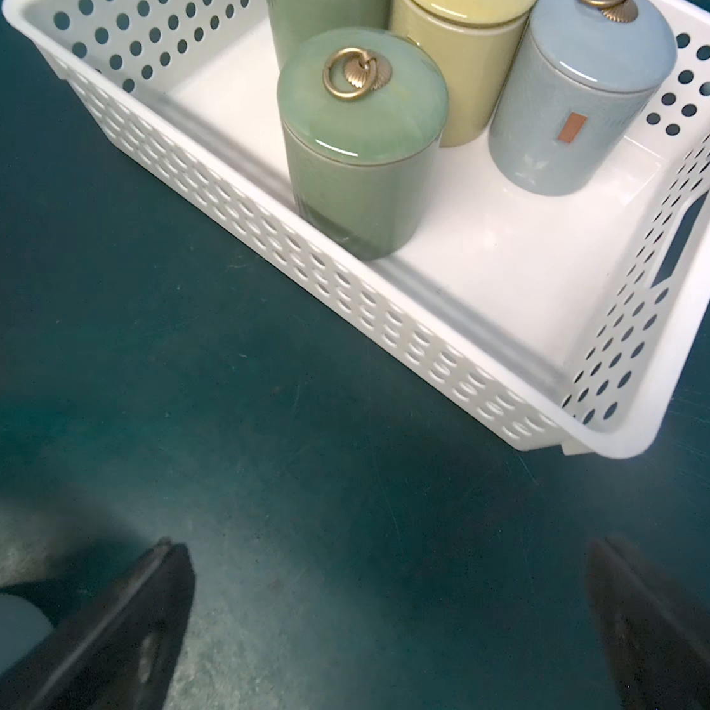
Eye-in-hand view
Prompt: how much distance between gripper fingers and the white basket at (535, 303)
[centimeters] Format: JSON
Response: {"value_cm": 21.4}

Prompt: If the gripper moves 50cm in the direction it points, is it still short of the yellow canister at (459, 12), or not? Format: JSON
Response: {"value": false}

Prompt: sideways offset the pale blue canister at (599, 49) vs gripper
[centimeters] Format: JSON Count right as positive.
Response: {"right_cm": 11.1}

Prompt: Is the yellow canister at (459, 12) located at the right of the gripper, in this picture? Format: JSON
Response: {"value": true}

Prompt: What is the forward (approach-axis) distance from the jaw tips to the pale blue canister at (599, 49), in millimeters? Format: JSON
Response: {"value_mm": 197}

